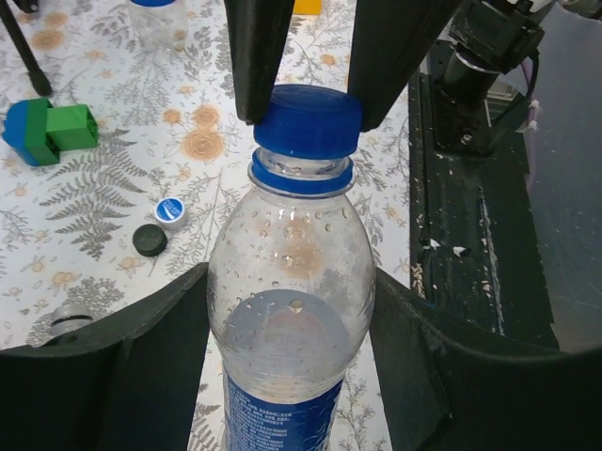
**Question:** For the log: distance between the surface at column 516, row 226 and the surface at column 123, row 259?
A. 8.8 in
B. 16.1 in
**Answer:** B.

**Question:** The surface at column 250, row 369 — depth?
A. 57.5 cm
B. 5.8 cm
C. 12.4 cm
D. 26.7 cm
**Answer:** C.

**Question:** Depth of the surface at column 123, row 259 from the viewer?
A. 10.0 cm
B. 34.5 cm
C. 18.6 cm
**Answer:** B.

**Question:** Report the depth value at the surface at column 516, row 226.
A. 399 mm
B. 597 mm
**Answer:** A.

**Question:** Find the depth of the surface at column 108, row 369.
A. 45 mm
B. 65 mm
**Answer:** B.

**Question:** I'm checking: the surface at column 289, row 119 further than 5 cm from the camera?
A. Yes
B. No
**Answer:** A.

